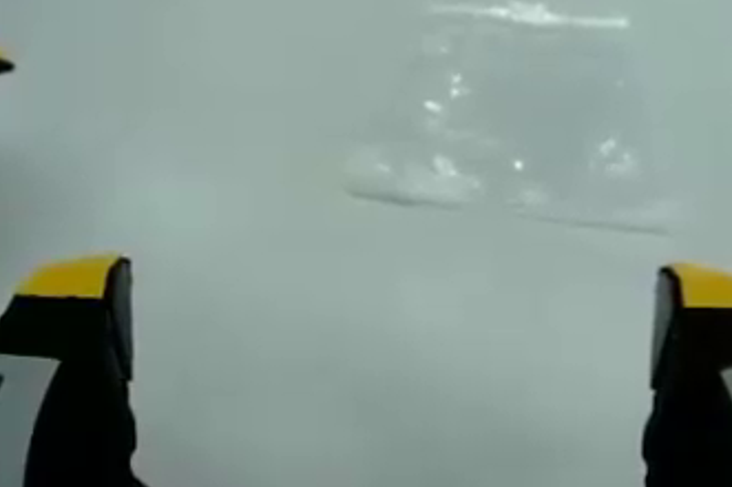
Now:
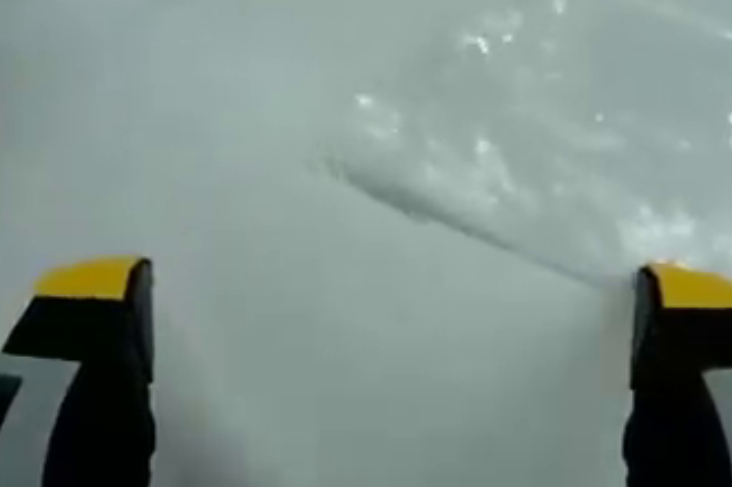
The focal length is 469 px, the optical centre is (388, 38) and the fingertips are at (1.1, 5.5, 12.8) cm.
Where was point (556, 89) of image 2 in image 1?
[472, 143]
